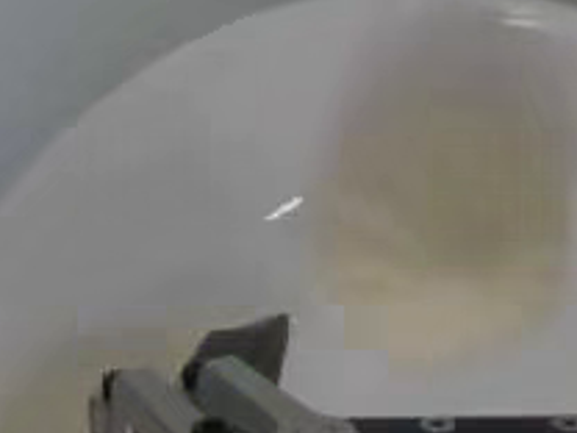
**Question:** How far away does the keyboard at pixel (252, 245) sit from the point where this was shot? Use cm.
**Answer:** Not in frame.

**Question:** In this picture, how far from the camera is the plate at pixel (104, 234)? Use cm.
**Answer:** 28.4

